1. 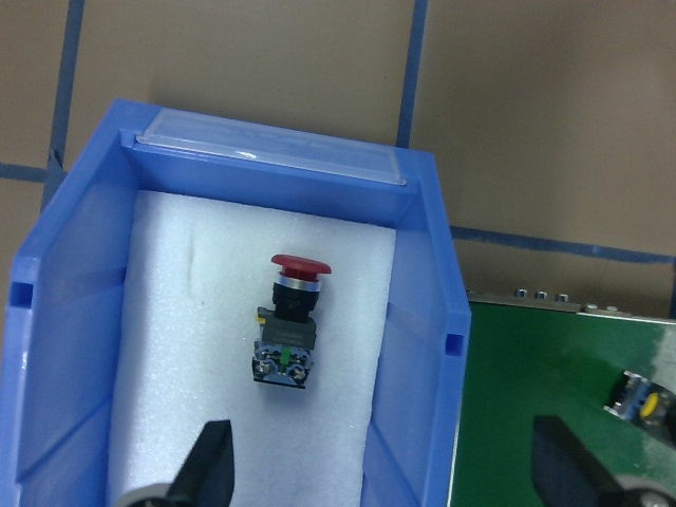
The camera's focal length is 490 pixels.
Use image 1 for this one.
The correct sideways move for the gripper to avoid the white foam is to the right.
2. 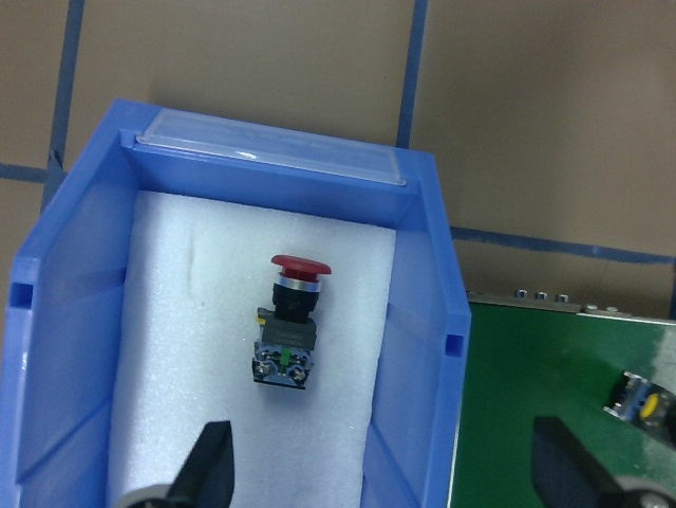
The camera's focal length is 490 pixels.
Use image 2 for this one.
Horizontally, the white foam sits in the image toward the left.
